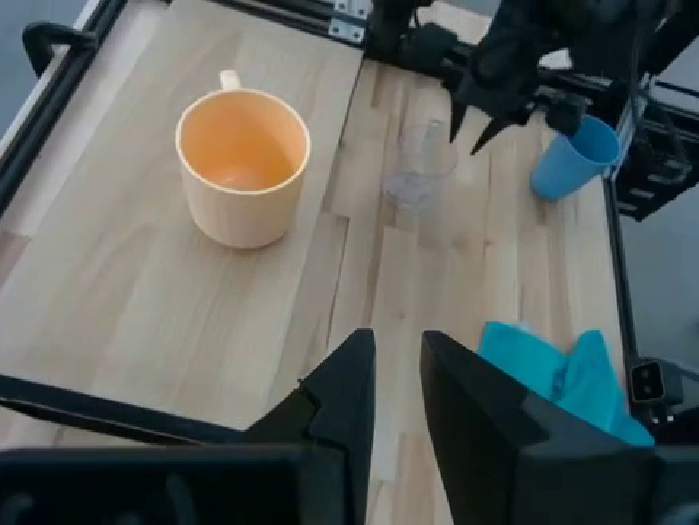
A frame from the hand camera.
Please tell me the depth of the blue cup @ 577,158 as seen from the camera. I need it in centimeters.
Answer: About 58 centimeters
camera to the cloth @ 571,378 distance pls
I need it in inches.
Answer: About 21 inches
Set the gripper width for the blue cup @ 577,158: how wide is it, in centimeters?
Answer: About 7 centimeters
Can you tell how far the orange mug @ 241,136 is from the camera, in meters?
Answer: About 0.34 meters
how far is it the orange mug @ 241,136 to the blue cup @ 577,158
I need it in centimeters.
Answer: About 43 centimeters
